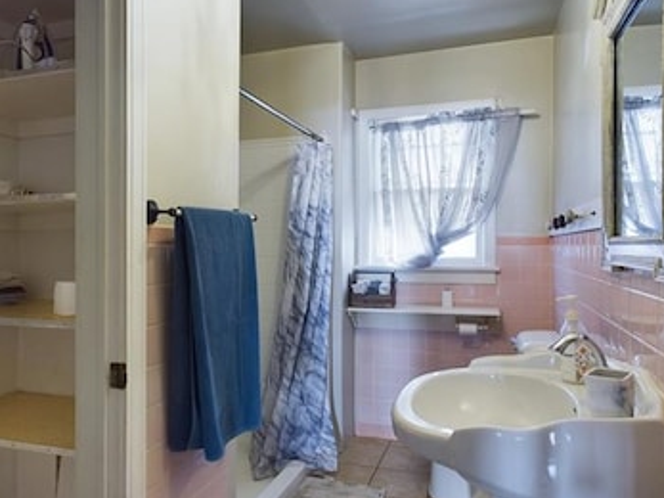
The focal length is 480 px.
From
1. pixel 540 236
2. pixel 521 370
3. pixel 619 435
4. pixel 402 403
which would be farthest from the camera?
pixel 540 236

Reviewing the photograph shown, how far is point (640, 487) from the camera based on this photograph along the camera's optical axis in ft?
2.81

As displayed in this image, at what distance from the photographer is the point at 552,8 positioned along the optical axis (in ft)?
8.05

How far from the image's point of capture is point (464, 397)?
1435 mm

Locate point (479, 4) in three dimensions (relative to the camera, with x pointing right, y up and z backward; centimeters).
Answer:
(72, 120, -239)

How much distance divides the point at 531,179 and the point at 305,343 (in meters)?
1.61

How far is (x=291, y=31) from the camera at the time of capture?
266cm

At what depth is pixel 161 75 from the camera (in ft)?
4.40

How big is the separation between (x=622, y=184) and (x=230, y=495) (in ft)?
5.16

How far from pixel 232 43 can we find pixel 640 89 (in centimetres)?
128

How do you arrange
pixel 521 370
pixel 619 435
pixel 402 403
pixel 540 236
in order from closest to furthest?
pixel 619 435
pixel 402 403
pixel 521 370
pixel 540 236

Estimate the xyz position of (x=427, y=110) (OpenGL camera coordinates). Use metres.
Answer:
(0.59, 0.85, -2.98)

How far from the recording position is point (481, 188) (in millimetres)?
2844

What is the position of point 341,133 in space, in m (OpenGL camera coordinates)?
(0.06, 0.68, -2.85)

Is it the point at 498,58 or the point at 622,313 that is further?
the point at 498,58

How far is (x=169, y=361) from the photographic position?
138 cm

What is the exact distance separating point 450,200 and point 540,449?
7.00 feet

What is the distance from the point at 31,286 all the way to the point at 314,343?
131 cm

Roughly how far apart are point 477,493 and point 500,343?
0.90 m

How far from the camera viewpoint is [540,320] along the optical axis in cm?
280

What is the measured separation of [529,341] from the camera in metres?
2.28

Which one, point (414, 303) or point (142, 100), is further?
point (414, 303)

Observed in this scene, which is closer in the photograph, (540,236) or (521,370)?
(521,370)
